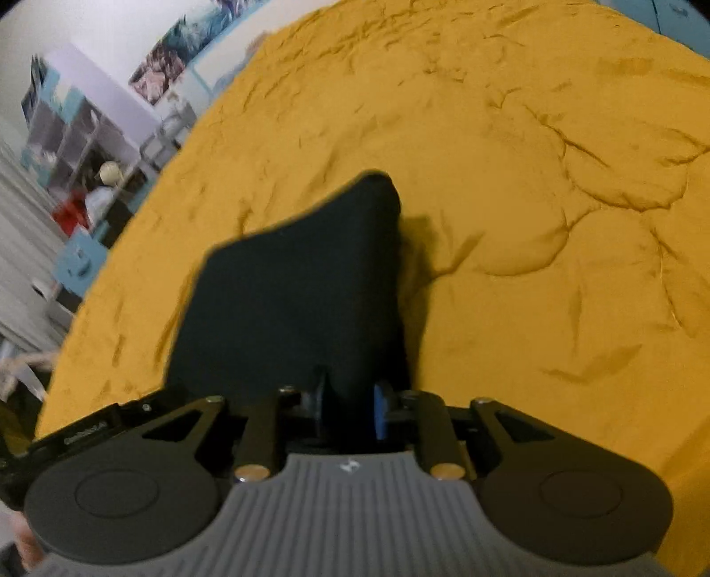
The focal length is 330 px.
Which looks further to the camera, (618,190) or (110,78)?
(110,78)

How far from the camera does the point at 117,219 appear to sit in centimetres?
192.2

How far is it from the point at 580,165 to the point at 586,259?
0.075 m

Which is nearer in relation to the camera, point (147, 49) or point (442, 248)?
point (442, 248)

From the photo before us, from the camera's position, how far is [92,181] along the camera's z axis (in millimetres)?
2031

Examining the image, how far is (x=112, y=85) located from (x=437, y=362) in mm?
2515

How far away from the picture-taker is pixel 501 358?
0.461ft

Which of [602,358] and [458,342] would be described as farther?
[458,342]

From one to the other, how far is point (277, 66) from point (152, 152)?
1.096 m

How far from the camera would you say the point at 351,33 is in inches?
30.74

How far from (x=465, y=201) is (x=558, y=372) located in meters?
0.124

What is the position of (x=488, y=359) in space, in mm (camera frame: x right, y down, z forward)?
(66, 30, 144)

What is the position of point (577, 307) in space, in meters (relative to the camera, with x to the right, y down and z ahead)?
(0.108, 0.006, 0.128)

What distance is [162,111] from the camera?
1707 millimetres

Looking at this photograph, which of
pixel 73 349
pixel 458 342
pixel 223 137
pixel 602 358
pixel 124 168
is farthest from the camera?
pixel 124 168

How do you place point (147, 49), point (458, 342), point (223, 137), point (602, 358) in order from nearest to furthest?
point (602, 358) → point (458, 342) → point (223, 137) → point (147, 49)

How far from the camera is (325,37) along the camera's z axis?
0.868 m

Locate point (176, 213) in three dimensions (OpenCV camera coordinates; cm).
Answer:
(-41.9, -20.2, 72.0)

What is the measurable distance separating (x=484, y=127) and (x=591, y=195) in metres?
0.113

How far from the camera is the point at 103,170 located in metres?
1.574

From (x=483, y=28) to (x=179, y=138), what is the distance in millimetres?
1804

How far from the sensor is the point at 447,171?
222mm

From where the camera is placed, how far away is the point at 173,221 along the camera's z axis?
69.9 centimetres
